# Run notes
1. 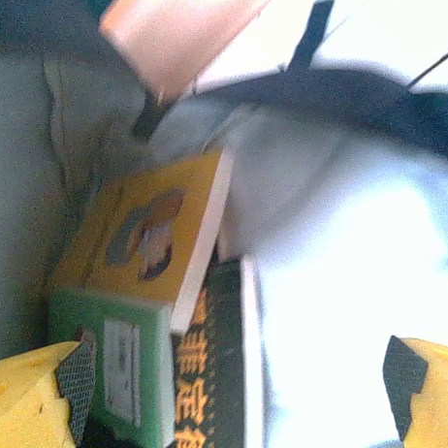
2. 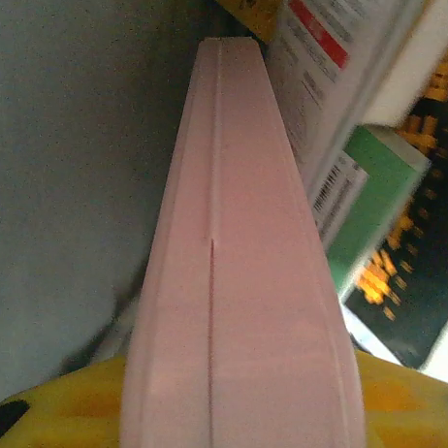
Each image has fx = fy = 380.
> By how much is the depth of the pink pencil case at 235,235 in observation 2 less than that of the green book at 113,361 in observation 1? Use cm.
21.4 cm
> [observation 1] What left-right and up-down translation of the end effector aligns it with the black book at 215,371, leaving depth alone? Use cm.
Left 1.2 cm, then down 13.6 cm
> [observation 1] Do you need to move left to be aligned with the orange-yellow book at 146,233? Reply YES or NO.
YES
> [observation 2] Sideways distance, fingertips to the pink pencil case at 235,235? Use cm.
Left 0.1 cm
